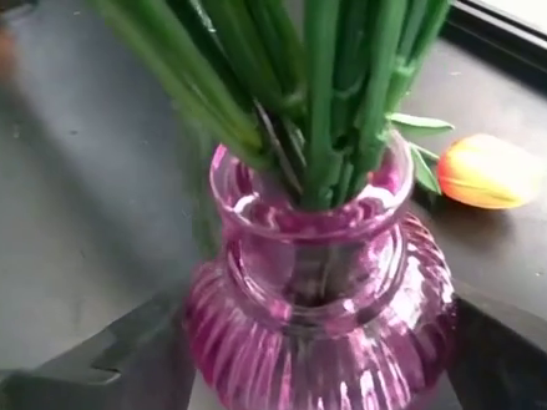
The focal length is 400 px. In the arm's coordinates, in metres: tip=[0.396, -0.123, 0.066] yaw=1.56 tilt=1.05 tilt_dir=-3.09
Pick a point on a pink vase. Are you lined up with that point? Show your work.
Pink vase: pixel (319, 324)
Spot straight below the gripper: (327, 292)
Error right in the image ≈ -0.002 m
Error up in the image ≈ -0.021 m
Image right, in the arm's axes = (cos(yaw), sin(yaw)) = (cos(1.56), sin(1.56)) = (0.011, 1.000)
Image up, in the arm's axes = (-sin(yaw), cos(yaw)) = (-1.000, 0.011)
Move = error right × image right + error up × image up = -0.002 × (0.011, 1.000) + (-0.021) × (-1.000, 0.011) = (0.021, -0.002) m
New position = tip + move = (0.396, -0.123) + (0.021, -0.002) = (0.417, -0.125) m
Distance to move = √(0.021² + (-0.002)²) = 0.021 m
Lined up (within 0.02 m)? 0.021 ≥ 0.02, so no
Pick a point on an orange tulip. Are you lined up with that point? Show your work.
Orange tulip: pixel (487, 171)
Spot straight below the gripper: (327, 292)
Error right in the image ≈ 0.079 m
Error up in the image ≈ 0.086 m
Image right, in the arm's axes = (cos(yaw), sin(yaw)) = (cos(1.56), sin(1.56)) = (0.011, 1.000)
Image up, in the arm's axes = (-sin(yaw), cos(yaw)) = (-1.000, 0.011)
Move = error right × image right + error up × image up = 0.079 × (0.011, 1.000) + 0.086 × (-1.000, 0.011) = (-0.085, 0.080) m
New position = tip + move = (0.396, -0.123) + (-0.085, 0.080) = (0.311, -0.043) m
Distance to move = √((-0.085)² + 0.080²) = 0.117 m
Lined up (within 0.02 m)? 0.117 ≥ 0.02, so no
